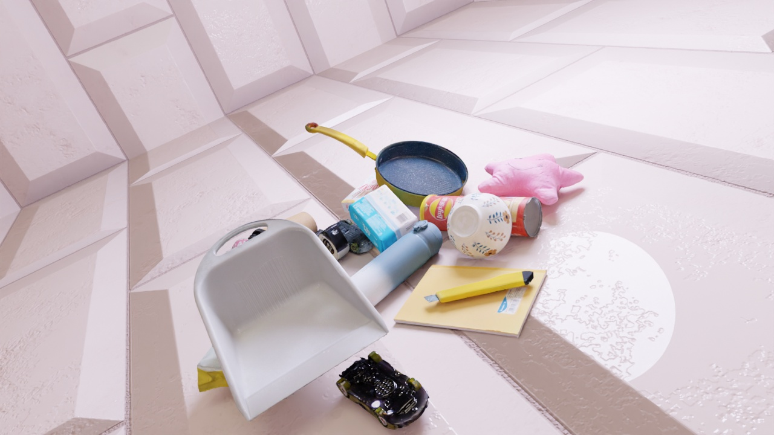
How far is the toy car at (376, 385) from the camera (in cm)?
72.6
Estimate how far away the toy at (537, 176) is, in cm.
106.0
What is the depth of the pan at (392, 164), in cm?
117.4
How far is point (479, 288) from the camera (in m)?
0.84
